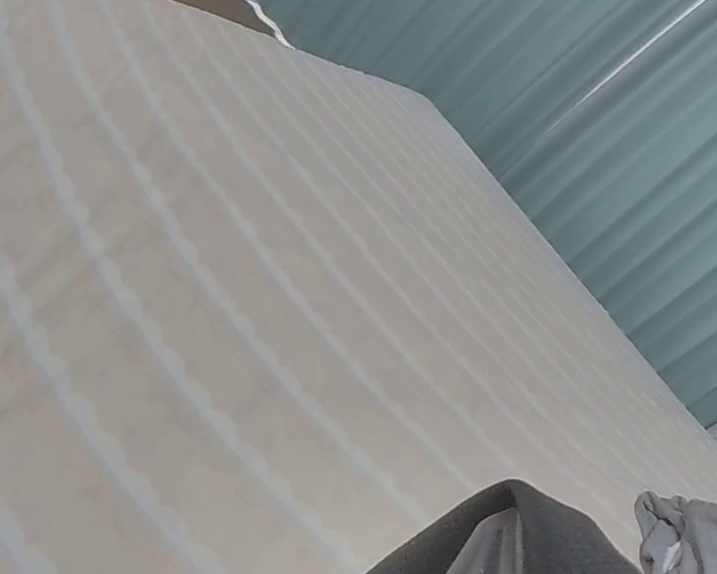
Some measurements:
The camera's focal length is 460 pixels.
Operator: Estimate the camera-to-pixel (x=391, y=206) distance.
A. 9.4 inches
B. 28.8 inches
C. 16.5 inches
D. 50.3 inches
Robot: B.
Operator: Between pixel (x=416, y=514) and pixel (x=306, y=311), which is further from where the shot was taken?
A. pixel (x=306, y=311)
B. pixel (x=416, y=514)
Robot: A.
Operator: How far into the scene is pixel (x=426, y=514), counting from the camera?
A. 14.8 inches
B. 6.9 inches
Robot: A.
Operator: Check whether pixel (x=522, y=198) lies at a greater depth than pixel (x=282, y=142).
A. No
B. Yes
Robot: B.
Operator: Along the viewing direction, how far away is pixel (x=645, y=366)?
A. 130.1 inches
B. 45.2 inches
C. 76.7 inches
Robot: B.
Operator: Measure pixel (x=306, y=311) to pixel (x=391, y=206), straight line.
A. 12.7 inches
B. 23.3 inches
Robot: A.
